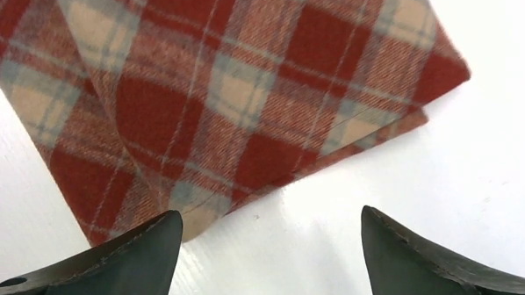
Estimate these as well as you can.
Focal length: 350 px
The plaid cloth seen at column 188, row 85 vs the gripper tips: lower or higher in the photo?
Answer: higher
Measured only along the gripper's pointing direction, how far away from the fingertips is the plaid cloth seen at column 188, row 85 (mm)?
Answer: 105 millimeters
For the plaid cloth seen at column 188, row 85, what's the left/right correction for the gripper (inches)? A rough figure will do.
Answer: left: 2 inches
